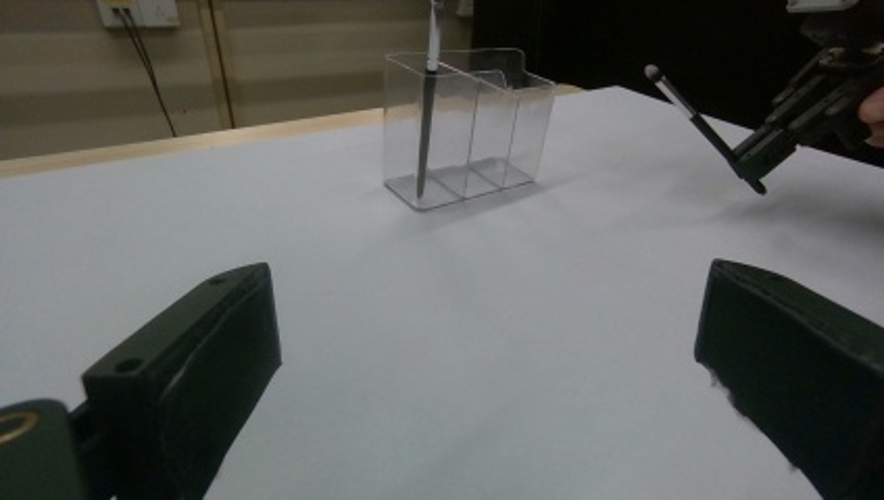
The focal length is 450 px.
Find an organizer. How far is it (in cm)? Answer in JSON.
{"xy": [493, 98], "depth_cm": 32.2}
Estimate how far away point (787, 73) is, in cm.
93.6
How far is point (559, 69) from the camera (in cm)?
146.3
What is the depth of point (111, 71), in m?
1.164
